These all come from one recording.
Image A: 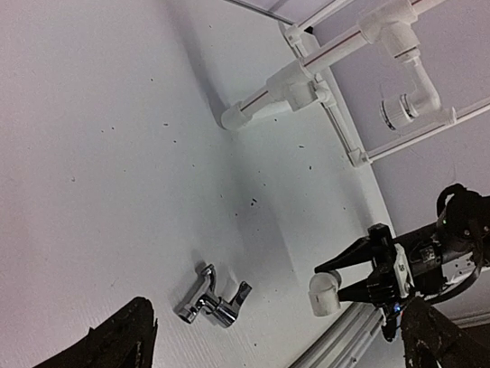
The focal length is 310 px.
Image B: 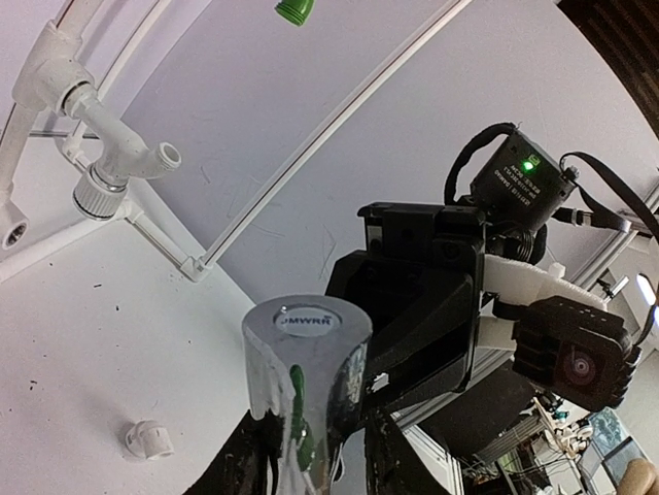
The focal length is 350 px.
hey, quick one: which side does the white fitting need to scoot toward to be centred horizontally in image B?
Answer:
right
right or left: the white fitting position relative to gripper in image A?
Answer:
right
